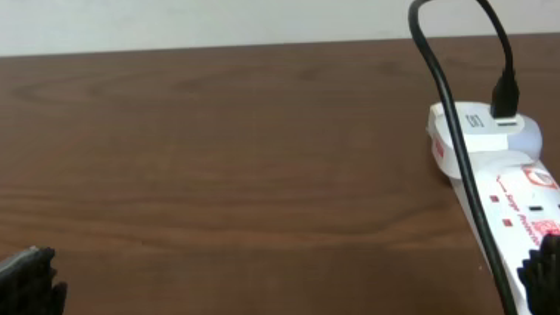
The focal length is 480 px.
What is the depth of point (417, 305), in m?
0.276
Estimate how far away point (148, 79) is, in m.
0.559
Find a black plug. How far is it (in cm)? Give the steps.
Position in the image: (506, 99)
Endpoints: (503, 116), (509, 68)
Size in pixels = sqrt((509 - 503)^2 + (116 - 68)^2) = 48 px
True size: about 3.4 cm
Distance from the camera = focal length * true size / size in pixels = 480 * 3.4 / 48 = 34.0 cm
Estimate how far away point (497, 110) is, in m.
0.333
